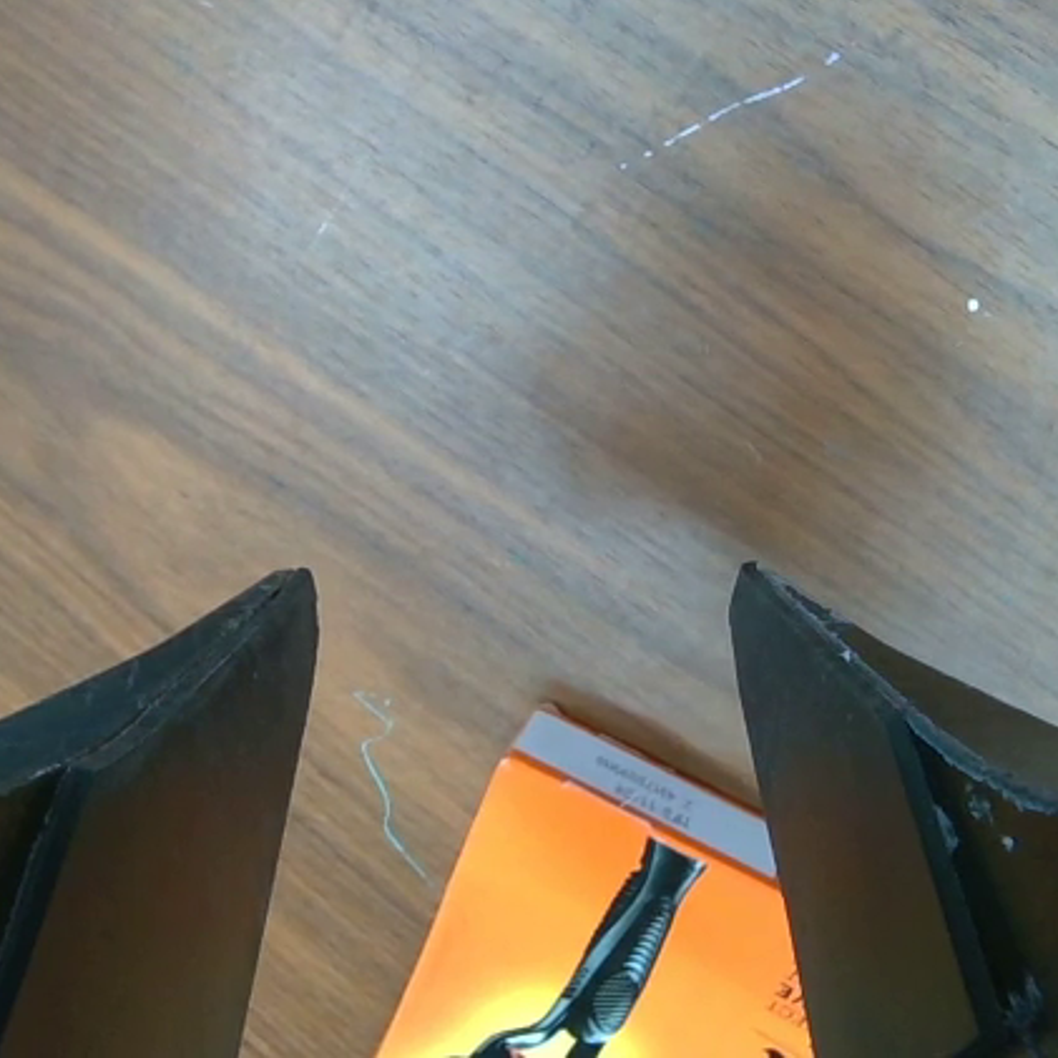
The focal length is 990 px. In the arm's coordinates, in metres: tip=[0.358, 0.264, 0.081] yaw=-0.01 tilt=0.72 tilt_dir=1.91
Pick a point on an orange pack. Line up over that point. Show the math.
Orange pack: at (614, 921)
Going straight down, the gripper lands at: (615, 488)
Gap right in the picture ≈ 0.005 m
Gap up in the picture ≈ -0.093 m
Picture right, in the arm's axes = (cos(yaw), sin(yaw)) = (cos(-0.01), sin(-0.01)) = (1.000, -0.010)
Picture up, in the arm's axes = (-sin(yaw), cos(yaw)) = (0.010, 1.000)
Move = gap right × picture right + gap up × picture up = 0.005 × (1.000, -0.010) + (-0.093) × (0.010, 1.000) = (0.004, -0.093) m
Target = tip + move = (0.358, 0.264) + (0.004, -0.093) = (0.362, 0.171) m
Length of the move = √(0.004² + (-0.093)²) = 0.093 m
Lined up to begin with (within 0.02 m)? 0.093 ≥ 0.02, so no
